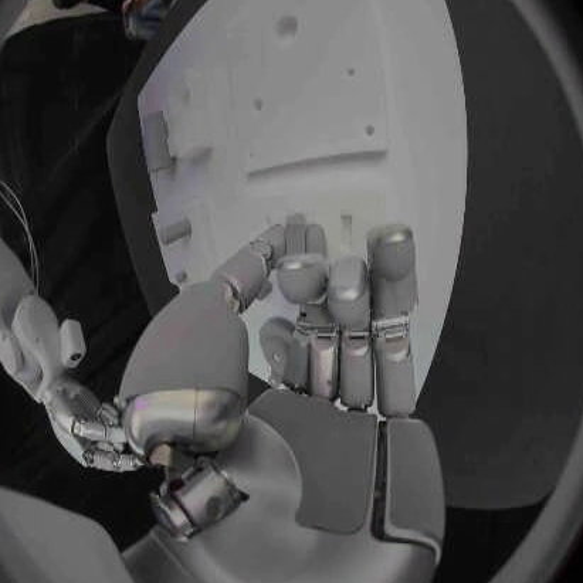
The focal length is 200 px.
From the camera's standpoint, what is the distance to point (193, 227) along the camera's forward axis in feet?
0.652

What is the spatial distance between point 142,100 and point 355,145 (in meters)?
0.310

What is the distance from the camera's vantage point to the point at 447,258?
0.104 m

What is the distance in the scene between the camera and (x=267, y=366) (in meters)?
0.253

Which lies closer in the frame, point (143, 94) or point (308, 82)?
point (308, 82)

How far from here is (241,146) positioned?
0.138 m

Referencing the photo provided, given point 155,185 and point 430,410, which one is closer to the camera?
point 430,410

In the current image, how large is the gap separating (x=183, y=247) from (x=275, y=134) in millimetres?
175

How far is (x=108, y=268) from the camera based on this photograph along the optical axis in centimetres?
82.3

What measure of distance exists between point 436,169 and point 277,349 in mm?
182

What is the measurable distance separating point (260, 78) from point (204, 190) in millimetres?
112

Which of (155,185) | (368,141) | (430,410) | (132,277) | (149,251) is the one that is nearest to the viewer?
(368,141)

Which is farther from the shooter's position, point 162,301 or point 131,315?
point 131,315

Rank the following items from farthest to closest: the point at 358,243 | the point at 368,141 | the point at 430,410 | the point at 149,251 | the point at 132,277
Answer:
1. the point at 132,277
2. the point at 149,251
3. the point at 430,410
4. the point at 358,243
5. the point at 368,141

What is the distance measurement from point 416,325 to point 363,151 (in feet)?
0.352

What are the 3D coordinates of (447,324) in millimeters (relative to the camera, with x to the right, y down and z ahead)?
(120, 21, 121)

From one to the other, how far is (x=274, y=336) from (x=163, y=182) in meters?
0.231

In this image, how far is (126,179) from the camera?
0.996ft

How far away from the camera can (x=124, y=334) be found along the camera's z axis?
3.336ft

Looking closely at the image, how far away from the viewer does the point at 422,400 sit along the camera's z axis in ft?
0.529

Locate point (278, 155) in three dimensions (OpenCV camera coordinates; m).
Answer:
(-0.008, -0.079, 0.127)

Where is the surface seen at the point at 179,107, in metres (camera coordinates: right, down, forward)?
(-0.114, -0.154, 0.142)

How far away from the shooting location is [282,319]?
197 mm
